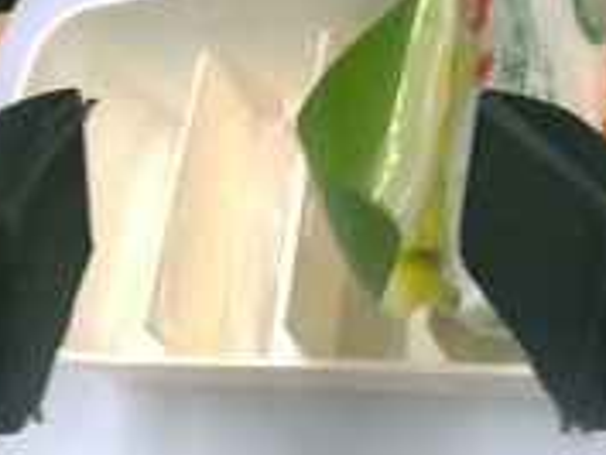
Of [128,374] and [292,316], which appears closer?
[292,316]

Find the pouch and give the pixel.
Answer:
[433,63]

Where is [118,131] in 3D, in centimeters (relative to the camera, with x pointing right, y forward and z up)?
(-8.8, 34.2, 4.5)

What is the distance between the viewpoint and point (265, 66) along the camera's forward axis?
0.321 meters

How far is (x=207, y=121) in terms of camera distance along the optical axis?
305mm

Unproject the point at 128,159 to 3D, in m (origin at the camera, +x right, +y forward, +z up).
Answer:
(-0.084, 0.348, 0.033)

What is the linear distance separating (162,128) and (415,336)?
0.530 ft

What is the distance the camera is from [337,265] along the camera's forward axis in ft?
0.925

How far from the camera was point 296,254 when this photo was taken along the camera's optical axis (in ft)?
0.834

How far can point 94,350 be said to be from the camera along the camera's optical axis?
312mm

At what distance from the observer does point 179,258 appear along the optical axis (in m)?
0.280

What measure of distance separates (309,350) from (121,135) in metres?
0.150

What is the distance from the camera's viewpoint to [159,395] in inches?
12.26

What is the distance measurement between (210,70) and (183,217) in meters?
0.069

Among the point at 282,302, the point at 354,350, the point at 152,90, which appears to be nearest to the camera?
the point at 282,302

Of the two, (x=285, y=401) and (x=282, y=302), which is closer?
(x=282, y=302)

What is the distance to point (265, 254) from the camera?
12.64 inches

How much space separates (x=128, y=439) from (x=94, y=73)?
15.9 centimetres
